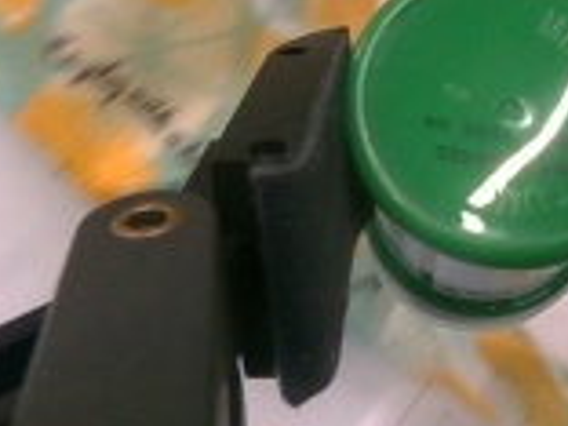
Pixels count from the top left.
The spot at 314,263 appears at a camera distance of 8.0 centimeters.
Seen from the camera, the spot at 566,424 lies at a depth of 19.8 centimeters.
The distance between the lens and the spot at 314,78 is 9.0 centimeters.
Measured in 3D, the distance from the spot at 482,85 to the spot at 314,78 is 1.9 centimeters.
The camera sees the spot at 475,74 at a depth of 8.7 centimeters.
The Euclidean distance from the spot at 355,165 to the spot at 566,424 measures 14.1 centimeters.
